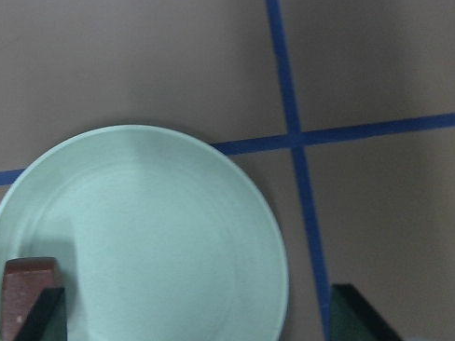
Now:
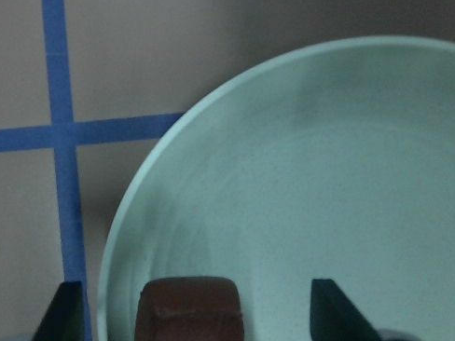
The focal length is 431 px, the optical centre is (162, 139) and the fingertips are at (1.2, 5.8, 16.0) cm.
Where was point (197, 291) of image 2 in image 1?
[31, 262]
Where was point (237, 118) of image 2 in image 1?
[62, 169]
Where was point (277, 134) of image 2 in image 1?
[88, 178]
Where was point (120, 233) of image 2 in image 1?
out of view
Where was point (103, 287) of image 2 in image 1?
out of view
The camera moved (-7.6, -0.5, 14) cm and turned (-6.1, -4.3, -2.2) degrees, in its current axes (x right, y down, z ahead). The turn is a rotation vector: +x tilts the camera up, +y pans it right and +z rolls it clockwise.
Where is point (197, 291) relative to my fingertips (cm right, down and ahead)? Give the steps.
Same point in image 1: (31, 262)
Lens distortion: small
With the camera's turn undone = (31, 262) rotated by (6.1, 4.3, 2.2) degrees = (65, 208)
Disparity in x = 65 − 197 = -132 px
Pixels from centre = 65 − 162 = -97 px
Depth = (focal length × move right − pixels from centre × move ahead) / disparity = (431 × (-7.6) − (-97) × 14) / (-132) = (-3275.6 − (-1358)) / (-132) = -1917.6 / (-132) = 14.5 cm
Right of the camera = (x − centre x) × depth / focal length = (197 − 162) × 14.5 / 431 = 1.2 cm
Down from the camera = (y − centre y) × depth / focal length = (291 − 139) × 14.5 / 431 = 5.1 cm
From the fingertips = (right, down, depth) − fingertips = (1.2, 5.1, 14.5) − (1.2, 5.8, 16.0) = (0.0, -0.7, -1.5) cm
Is that point where the fingertips would close? yes
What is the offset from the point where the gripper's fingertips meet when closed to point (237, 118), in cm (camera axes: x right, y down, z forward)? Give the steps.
Same point in image 1: (62, 169)
Lens distortion: small
With the camera's turn undone = (62, 169) rotated by (6.1, 4.3, 2.2) degrees = (96, 120)
Disparity in x = 96 − 237 = -141 px
Pixels from centre = 96 − 162 = -66 px
Depth = (focal length × move right − pixels from centre × move ahead) / disparity = (431 × (-7.6) − (-66) × 14) / (-141) = (-3275.6 − (-924)) / (-141) = -2351.6 / (-141) = 16.7 cm
Right of the camera = (x − centre x) × depth / focal length = (237 − 162) × 16.7 / 431 = 2.9 cm
Down from the camera = (y − centre y) × depth / focal length = (118 − 139) × 16.7 / 431 = -0.8 cm
From the fingertips = (right, down, depth) − fingertips = (2.9, -0.8, 16.7) − (1.2, 5.8, 16.0) = (1.7, -6.6, 0.7) cm
Is that point where the fingertips would close? no
